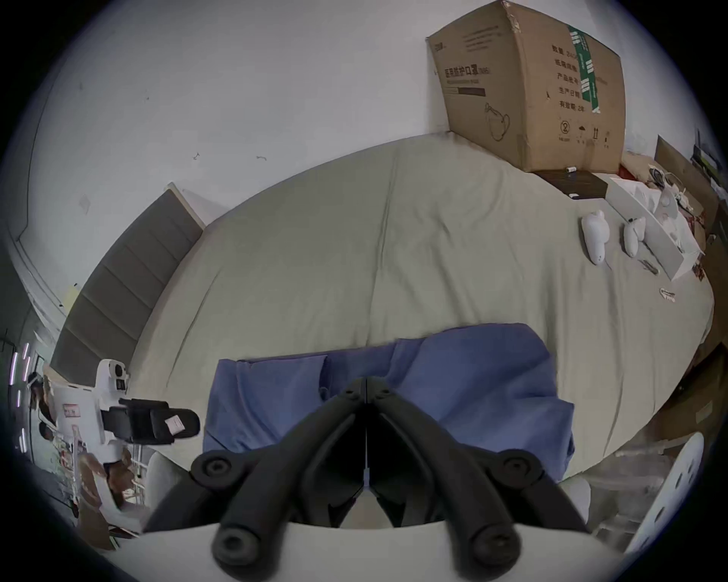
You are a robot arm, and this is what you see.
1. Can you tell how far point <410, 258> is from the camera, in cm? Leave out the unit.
33
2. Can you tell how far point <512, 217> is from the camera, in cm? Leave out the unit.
32
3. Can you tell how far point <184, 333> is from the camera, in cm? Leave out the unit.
43
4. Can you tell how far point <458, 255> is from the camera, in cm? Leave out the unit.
30
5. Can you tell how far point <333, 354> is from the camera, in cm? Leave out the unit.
26
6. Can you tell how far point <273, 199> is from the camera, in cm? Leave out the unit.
79
